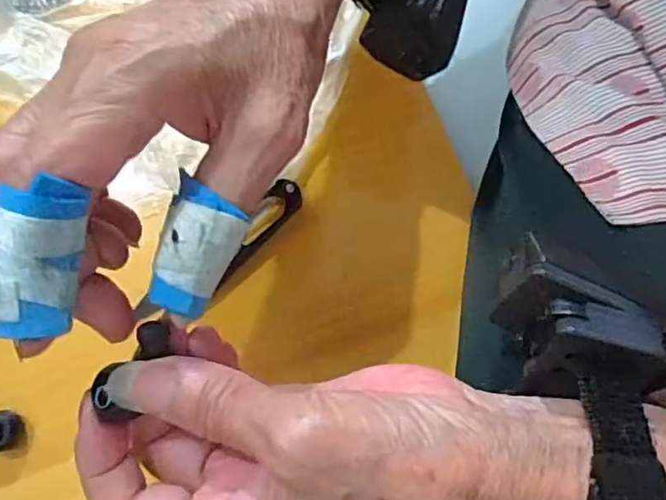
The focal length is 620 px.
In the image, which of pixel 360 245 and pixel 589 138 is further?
pixel 360 245

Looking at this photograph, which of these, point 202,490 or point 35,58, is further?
point 35,58

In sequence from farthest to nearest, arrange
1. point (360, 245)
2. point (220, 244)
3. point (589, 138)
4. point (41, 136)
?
1. point (360, 245)
2. point (589, 138)
3. point (220, 244)
4. point (41, 136)

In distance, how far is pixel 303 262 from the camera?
1.006ft

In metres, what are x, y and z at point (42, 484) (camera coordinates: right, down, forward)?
(-0.133, 0.107, 0.283)

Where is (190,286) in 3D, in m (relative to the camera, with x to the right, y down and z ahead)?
(-0.042, 0.011, 0.180)

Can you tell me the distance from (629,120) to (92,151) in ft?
0.749

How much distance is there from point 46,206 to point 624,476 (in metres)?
0.171

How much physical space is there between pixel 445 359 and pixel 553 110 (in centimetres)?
12.7

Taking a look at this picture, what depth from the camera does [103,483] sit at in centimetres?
18.5

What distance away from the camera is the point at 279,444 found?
161mm

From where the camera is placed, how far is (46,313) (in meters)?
0.154

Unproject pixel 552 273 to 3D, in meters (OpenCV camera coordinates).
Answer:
(0.072, 0.008, 0.202)

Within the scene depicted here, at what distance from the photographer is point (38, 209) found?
0.490ft

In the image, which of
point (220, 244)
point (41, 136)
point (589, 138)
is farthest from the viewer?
point (589, 138)

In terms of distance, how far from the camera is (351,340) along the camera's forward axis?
0.296 meters

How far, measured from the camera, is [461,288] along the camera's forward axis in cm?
30.2

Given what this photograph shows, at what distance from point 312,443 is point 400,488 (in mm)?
27

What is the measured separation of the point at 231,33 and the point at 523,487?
150 millimetres

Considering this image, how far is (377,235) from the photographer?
1.018 ft

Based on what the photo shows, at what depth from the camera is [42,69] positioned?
0.289 meters

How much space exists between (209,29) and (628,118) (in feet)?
0.644

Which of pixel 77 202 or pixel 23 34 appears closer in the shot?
pixel 77 202
